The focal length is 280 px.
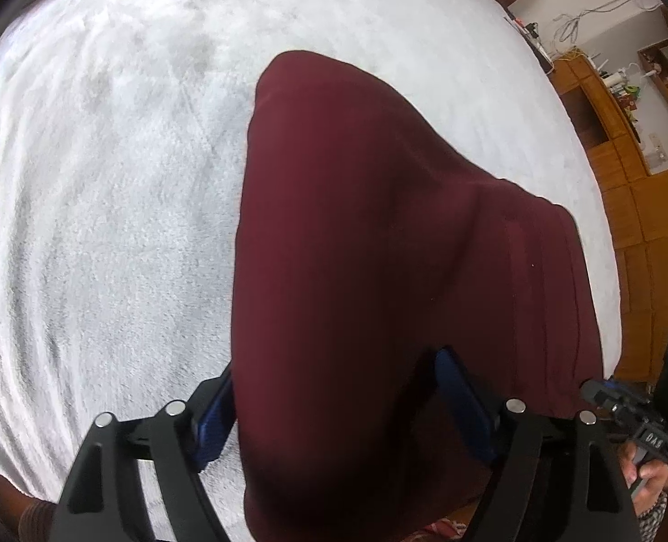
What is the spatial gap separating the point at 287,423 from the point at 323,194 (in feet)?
0.283

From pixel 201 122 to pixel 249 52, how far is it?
7.1cm

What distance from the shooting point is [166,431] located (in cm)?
5.8

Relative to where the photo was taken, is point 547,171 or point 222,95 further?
point 547,171

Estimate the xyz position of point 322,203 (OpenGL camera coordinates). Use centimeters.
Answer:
(-0.4, 2.6, -10.6)

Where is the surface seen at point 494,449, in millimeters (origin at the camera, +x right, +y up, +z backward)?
(46, -52, -59)

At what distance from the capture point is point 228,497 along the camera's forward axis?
0.101 metres

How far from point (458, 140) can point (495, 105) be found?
16.3 centimetres

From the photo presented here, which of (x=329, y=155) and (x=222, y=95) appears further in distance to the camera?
(x=222, y=95)

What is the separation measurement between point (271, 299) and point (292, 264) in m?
0.014

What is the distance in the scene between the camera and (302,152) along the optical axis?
0.359ft

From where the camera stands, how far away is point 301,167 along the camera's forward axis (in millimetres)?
108

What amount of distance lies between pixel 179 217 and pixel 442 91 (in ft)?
0.883

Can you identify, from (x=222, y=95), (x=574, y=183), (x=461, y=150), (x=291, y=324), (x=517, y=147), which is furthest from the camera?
(x=574, y=183)

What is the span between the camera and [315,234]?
10.2 centimetres

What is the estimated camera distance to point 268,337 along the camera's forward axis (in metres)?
0.092

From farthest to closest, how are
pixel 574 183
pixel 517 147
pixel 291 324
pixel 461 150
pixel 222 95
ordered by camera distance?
pixel 574 183 > pixel 517 147 > pixel 461 150 > pixel 222 95 > pixel 291 324

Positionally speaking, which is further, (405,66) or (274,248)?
(405,66)

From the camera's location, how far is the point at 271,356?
90 millimetres

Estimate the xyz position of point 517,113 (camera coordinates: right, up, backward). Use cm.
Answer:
(28.3, 24.9, -31.4)

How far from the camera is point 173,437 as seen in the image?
0.184 feet

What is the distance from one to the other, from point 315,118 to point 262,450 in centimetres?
13.8

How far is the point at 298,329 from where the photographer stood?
9.4 cm
